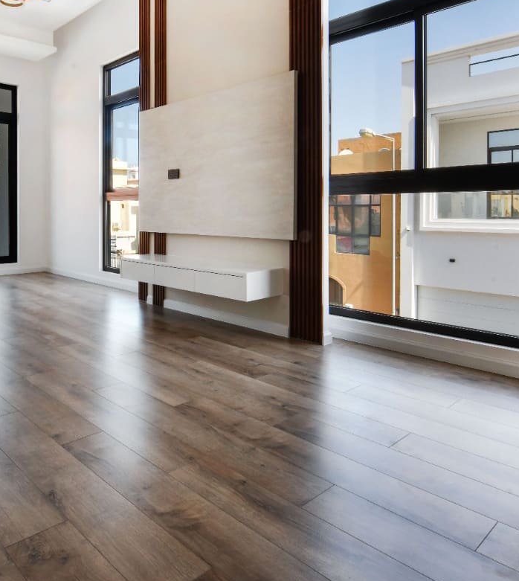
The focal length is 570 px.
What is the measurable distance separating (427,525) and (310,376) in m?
1.87

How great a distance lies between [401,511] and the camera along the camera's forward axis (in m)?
2.14

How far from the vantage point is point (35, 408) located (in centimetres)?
298

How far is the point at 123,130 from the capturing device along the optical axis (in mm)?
7956

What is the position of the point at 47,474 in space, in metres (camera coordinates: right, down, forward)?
(-0.88, 0.77, 2.23)

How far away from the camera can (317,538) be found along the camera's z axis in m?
1.93

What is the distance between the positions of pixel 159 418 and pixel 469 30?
397cm

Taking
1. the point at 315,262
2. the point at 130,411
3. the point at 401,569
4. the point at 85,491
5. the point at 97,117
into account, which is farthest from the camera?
the point at 97,117

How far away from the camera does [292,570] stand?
1736mm

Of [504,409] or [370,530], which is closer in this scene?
[370,530]

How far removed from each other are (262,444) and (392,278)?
344 centimetres

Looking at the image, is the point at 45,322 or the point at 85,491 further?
the point at 45,322

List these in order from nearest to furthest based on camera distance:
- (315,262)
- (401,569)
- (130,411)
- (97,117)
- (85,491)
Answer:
(401,569) < (85,491) < (130,411) < (315,262) < (97,117)

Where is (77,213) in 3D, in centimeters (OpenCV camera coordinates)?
(-287, -117, 860)

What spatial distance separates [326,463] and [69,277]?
23.3 feet

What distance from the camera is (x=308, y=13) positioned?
4.89 m

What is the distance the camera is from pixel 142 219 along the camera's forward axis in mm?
6620

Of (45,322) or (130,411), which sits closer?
(130,411)

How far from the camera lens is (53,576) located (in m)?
1.60

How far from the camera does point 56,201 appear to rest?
9074 mm

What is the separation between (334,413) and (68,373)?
5.80 ft

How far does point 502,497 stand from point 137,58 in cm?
682

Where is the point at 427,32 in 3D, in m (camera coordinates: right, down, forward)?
(1.18, -1.87, 4.47)
